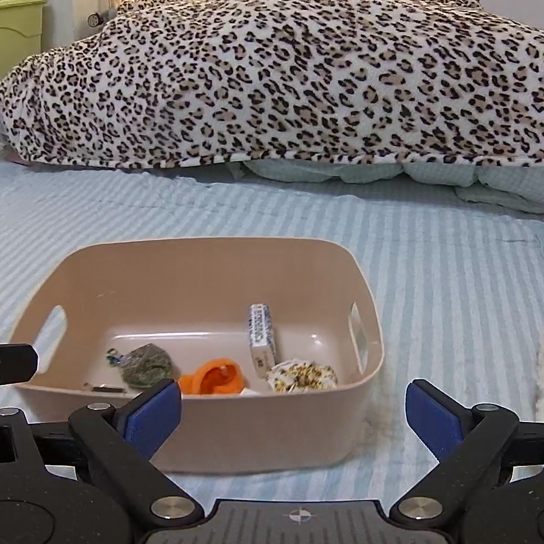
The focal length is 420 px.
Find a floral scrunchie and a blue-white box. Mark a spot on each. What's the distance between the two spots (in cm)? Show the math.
Floral scrunchie: at (302, 375), depth ≈ 38.8 cm
Blue-white box: at (260, 331), depth ≈ 39.8 cm
Offset in the image plane ≈ 5.7 cm
Depth offset = 39.8 - 38.8 = 1.0 cm
Total distance = √(offset in the image plane² + depth offset²) = √(5.7² + 1.0²) = 5.8 cm
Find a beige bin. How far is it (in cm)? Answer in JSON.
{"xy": [246, 434], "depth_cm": 27.4}
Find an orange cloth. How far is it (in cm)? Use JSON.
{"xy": [215, 379], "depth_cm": 37.8}
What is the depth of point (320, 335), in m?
0.446
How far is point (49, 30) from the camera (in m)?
1.165
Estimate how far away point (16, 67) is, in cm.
76.5
